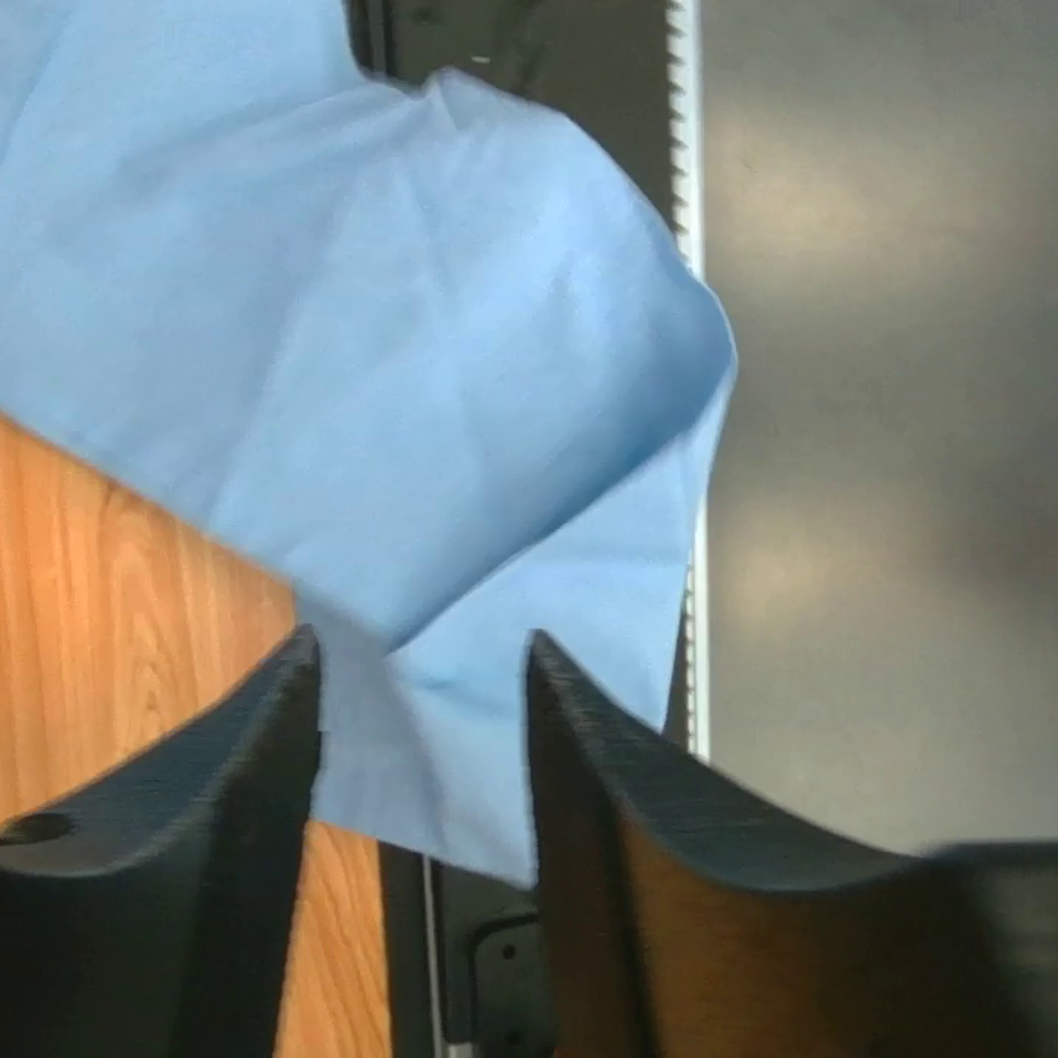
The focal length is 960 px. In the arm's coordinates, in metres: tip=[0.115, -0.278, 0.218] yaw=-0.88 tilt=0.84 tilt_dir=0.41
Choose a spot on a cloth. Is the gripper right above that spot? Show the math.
Cloth: pixel (304, 281)
Going straight down, the gripper lands at: (252, 544)
Gap right in the image ≈ 0.019 m
Gap up in the image ≈ 0.095 m
Image right, in the arm's axes = (cos(yaw), sin(yaw)) = (cos(-0.88), sin(-0.88)) = (0.637, -0.771)
Image up, in the arm's axes = (-sin(yaw), cos(yaw)) = (0.771, 0.637)
Move = gap right × image right + gap up × image up = 0.019 × (0.637, -0.771) + 0.095 × (0.771, 0.637) = (0.085, 0.046) m
Goal = tip + move = (0.115, -0.278) + (0.085, 0.046) = (0.200, -0.232) m
Length of the move = √(0.085² + 0.046²) = 0.097 m
Lined up (within 0.02 m)? 0.097 ≥ 0.02, so no
